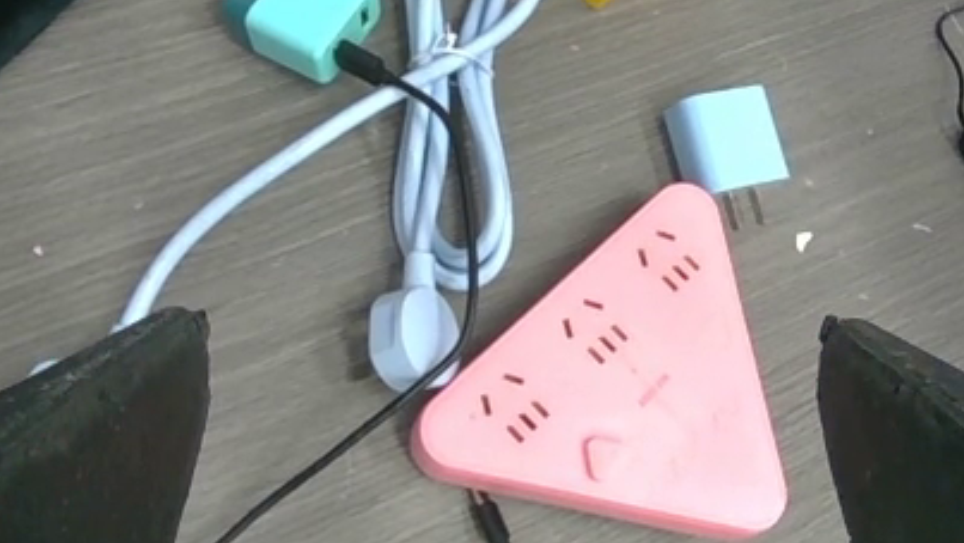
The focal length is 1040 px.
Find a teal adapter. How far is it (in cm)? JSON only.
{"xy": [300, 1], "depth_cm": 37.7}
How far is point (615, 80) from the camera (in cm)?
44.6
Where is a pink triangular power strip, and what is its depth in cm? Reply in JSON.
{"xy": [601, 419], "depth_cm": 36.8}
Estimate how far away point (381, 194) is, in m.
0.40
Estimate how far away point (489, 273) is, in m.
0.39
